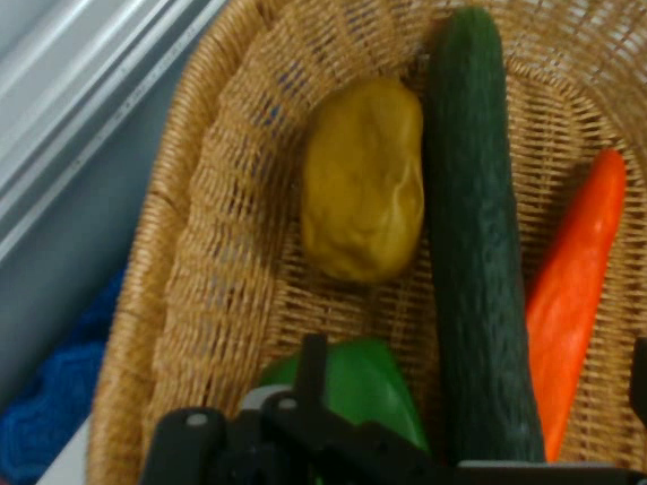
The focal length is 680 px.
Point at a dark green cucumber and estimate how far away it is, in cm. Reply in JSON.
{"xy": [474, 245], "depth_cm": 26.4}
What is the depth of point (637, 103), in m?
0.336
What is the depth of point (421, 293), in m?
0.321
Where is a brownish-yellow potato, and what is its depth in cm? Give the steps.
Position in the image: (359, 183)
Edges: (362, 80), (362, 283)
Size in pixels = 283 - 80 = 203 px
Real size ≈ 8.8 cm
Depth = focal length · real size / size in pixels = 680 · 8.8 / 203 = 29.5 cm
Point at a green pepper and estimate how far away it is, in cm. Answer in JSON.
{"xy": [362, 386], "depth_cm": 24.7}
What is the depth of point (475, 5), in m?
0.338
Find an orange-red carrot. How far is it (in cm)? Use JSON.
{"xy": [578, 288], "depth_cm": 29.1}
